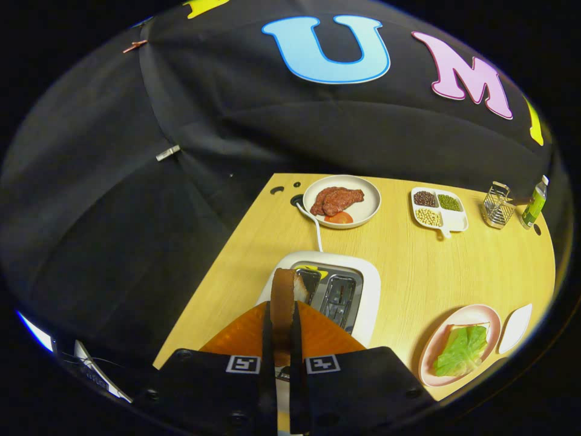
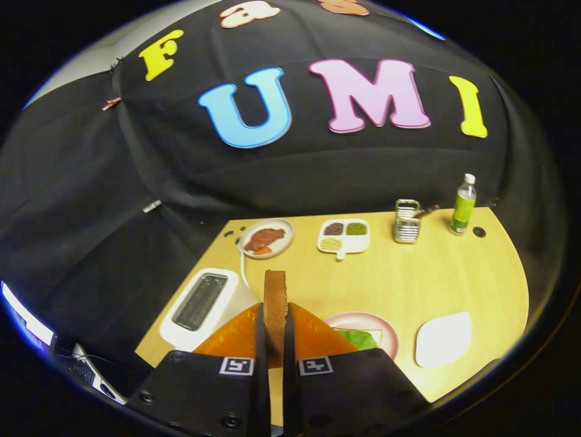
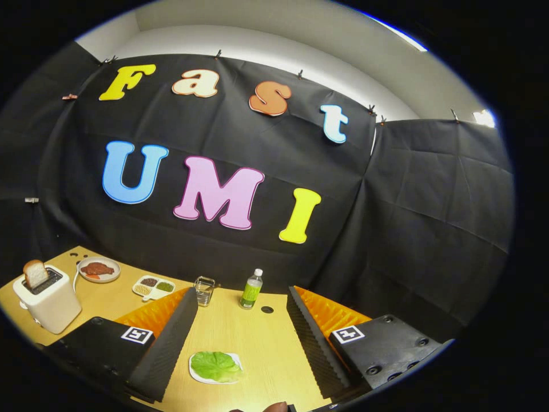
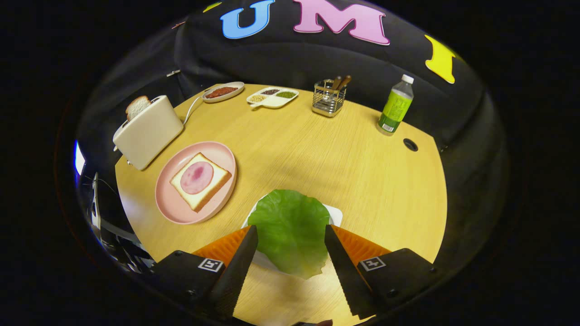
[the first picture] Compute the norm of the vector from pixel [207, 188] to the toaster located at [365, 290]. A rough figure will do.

About 83 cm.

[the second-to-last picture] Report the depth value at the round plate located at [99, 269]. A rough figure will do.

About 48 cm.

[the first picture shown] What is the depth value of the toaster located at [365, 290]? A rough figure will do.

About 18 cm.

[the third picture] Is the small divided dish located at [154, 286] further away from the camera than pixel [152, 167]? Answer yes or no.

No.

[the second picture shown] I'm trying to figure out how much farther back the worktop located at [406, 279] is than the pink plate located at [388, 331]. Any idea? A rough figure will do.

About 12 cm.

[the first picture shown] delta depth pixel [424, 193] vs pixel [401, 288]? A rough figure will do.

About 15 cm.

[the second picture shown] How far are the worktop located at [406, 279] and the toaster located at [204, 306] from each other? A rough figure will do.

About 46 cm.

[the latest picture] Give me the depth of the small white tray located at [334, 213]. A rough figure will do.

About 22 cm.

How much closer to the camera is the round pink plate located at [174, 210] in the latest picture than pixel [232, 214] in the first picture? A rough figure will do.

75 cm.

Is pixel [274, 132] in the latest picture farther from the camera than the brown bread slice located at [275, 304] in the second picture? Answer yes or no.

Yes.

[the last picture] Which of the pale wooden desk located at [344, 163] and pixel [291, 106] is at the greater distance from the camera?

Pixel [291, 106].

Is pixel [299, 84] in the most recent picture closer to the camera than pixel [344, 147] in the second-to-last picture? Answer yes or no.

Yes.

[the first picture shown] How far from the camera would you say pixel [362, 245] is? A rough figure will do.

About 40 cm.

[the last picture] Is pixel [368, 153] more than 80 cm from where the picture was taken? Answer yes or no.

No.

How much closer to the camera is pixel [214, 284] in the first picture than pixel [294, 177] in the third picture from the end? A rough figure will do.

31 cm.

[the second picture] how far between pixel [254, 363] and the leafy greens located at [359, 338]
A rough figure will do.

About 33 cm.

